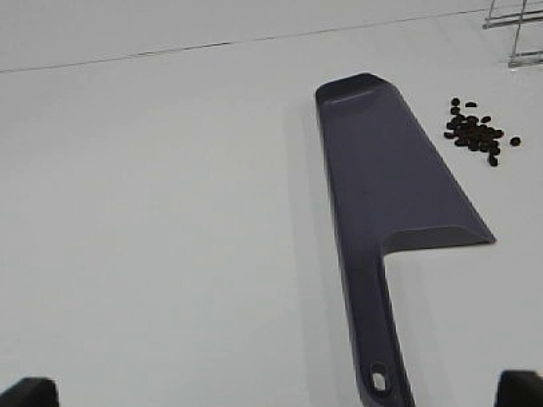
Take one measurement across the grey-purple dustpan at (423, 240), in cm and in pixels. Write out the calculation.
True size: about 11.3 cm
Opposite edges: (338, 253), (489, 231)
Size in pixels = sqrt((489 - 338)^2 + (253 - 231)^2) = 153 px
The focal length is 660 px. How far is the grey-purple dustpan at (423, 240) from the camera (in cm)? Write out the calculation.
Depth = focal length * true size / size in pixels = 660 * 11.3 / 153 = 48.7 cm
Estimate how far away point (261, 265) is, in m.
0.478
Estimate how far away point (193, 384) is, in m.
0.415
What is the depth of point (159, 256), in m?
0.490
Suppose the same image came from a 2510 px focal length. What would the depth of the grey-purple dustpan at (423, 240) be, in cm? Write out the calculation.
Depth = focal length * true size / size in pixels = 2510 * 11.3 / 153 = 185.4 cm
